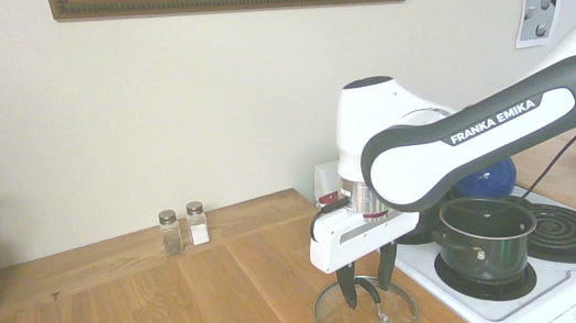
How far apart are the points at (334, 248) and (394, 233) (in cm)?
12.1
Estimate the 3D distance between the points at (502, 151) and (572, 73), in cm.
8.9
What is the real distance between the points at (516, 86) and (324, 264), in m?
0.329
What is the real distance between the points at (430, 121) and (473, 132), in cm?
8.0
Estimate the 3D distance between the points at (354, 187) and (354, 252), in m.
0.100
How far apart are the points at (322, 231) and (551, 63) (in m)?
0.333
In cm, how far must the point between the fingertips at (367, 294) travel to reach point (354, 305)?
4.2
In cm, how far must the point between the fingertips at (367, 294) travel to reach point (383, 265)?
5.4
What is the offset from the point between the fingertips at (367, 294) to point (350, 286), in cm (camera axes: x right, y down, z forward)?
-3.1, -2.7, -5.4
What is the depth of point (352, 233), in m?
0.619
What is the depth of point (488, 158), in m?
0.431
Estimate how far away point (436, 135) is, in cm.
44.2
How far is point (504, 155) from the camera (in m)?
0.427
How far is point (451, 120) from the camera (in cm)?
43.7
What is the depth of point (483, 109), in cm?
42.2
